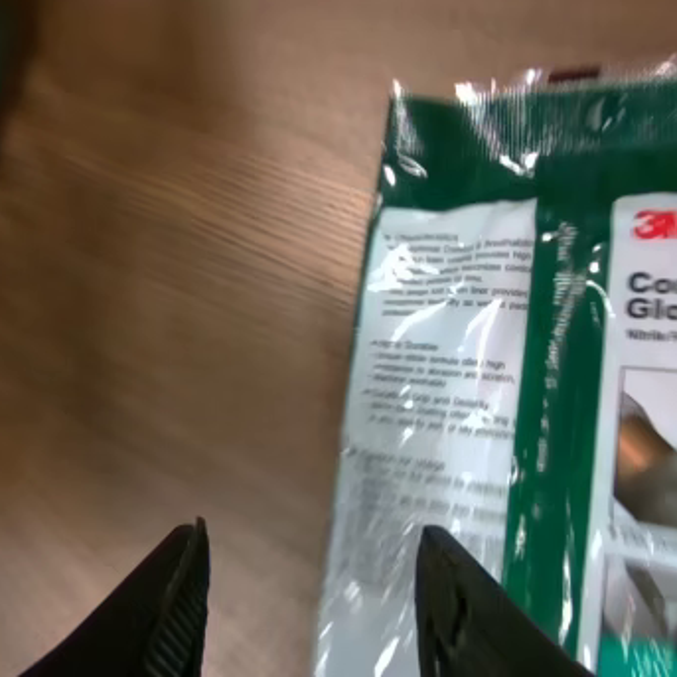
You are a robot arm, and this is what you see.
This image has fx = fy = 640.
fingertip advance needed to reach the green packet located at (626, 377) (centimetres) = 8
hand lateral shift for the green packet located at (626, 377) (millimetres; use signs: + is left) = -84
